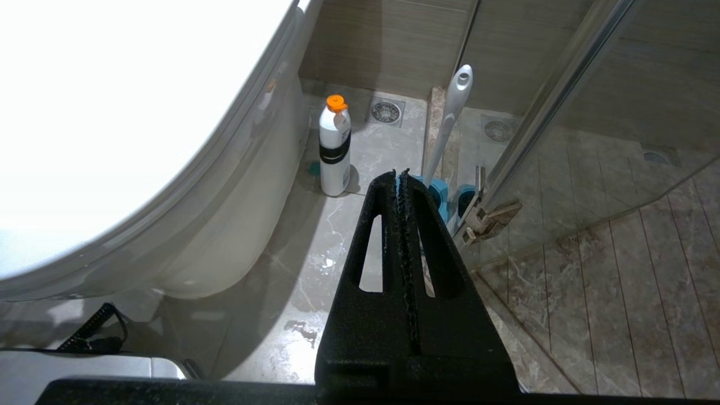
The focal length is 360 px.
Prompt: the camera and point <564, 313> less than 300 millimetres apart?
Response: No.

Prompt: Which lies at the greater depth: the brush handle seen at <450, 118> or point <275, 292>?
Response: Point <275, 292>.

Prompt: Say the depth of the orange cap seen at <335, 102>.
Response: ~586 millimetres.

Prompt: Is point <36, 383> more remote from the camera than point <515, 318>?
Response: No.

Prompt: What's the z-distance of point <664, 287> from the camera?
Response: ~683 millimetres.

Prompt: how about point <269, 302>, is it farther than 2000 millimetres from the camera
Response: No.

